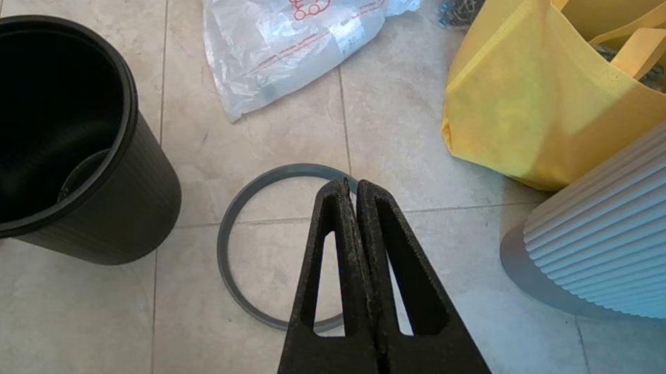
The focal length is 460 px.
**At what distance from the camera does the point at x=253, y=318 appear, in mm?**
approx. 651 mm

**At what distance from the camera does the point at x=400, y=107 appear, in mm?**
approx. 769 mm

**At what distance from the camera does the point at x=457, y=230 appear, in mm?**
approx. 703 mm

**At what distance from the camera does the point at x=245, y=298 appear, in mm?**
approx. 657 mm

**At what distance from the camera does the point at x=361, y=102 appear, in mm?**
approx. 769 mm

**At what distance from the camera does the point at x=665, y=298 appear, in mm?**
approx. 487 mm

